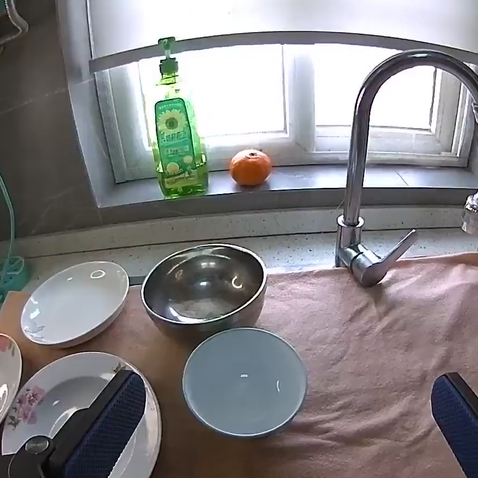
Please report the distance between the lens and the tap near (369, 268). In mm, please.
446 mm
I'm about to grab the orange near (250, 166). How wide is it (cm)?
7.5 cm
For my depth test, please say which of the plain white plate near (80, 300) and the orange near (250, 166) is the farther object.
the orange
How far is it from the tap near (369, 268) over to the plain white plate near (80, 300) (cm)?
42.5 cm
